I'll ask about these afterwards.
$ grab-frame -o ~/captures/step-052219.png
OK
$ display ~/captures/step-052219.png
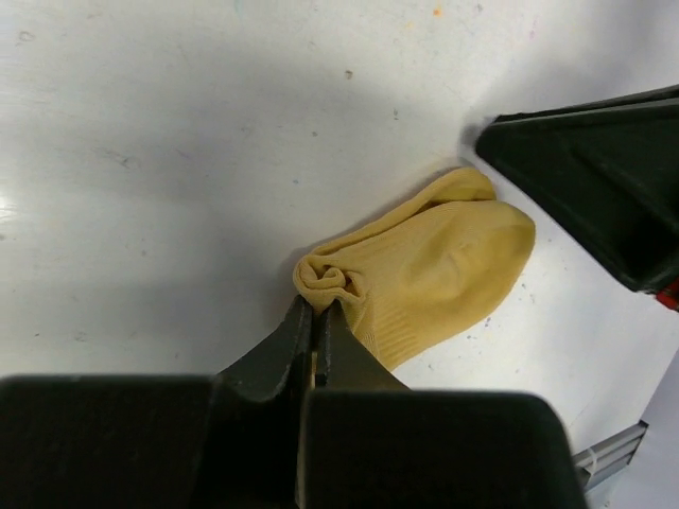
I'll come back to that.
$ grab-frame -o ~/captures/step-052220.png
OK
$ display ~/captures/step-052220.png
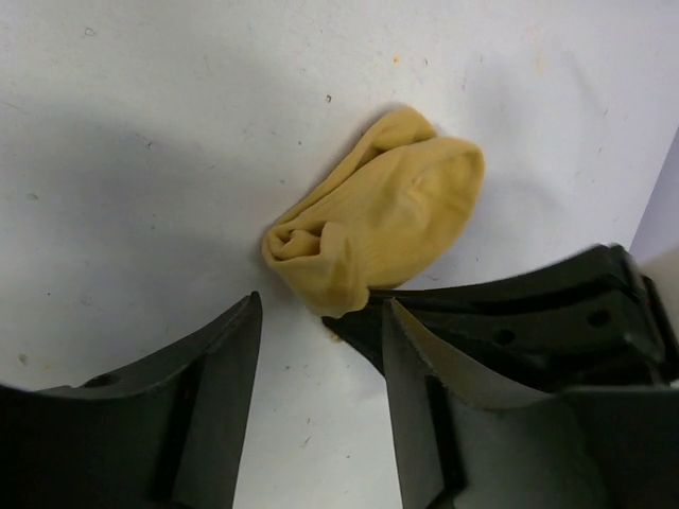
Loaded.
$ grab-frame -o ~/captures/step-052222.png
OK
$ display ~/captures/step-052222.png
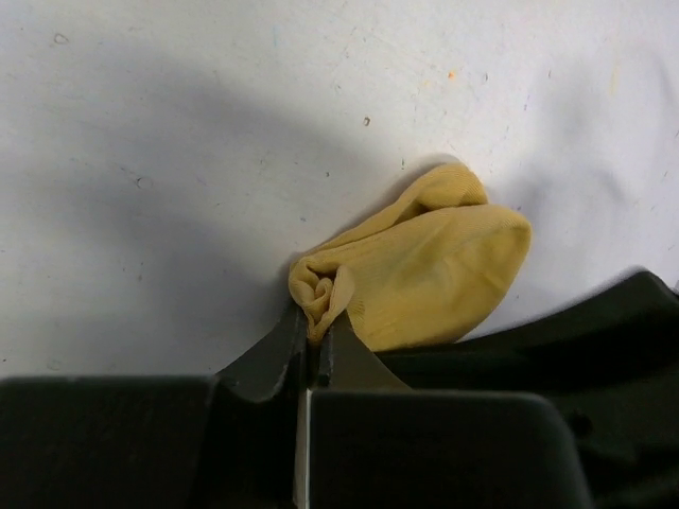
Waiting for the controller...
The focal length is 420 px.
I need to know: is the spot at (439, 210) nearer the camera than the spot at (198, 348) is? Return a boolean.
false
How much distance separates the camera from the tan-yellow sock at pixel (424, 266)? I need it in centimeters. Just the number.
16.5
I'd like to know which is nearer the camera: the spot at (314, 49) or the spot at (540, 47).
spot at (314, 49)
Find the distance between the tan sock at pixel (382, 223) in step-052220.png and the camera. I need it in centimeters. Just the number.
18.8
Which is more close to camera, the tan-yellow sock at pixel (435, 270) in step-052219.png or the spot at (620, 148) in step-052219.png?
spot at (620, 148) in step-052219.png
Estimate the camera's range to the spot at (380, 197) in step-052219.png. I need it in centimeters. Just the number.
16.7
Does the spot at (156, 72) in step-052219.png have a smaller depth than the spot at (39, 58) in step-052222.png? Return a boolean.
false
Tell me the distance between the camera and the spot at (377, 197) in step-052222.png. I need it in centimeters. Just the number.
15.9
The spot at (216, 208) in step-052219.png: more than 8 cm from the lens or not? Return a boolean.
true
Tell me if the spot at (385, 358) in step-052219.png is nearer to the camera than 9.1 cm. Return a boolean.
false
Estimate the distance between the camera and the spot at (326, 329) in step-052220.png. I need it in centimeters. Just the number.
21.5
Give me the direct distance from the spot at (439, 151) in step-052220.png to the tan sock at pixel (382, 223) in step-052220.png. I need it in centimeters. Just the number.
4.4
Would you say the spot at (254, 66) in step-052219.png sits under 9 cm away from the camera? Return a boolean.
false
